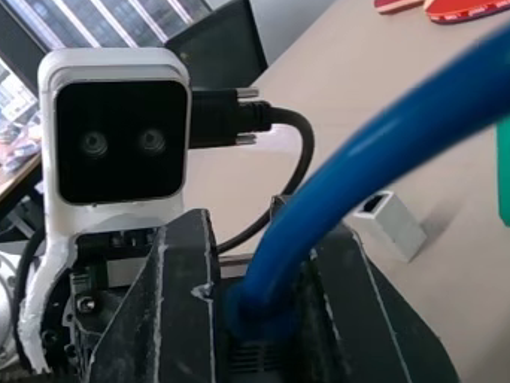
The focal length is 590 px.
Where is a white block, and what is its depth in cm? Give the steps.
Pixel: (382, 215)
Endpoints: (379, 240), (405, 207)
Apparent size = sqrt((405 - 379)^2 + (240 - 207)^2) = 42 px
True size ≈ 2.1 cm
Depth = focal length * true size / apparent size = 590 * 2.1 / 42 = 29.5 cm
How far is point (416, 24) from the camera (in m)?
0.571
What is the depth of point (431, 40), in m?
0.516
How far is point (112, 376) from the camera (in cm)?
6.3
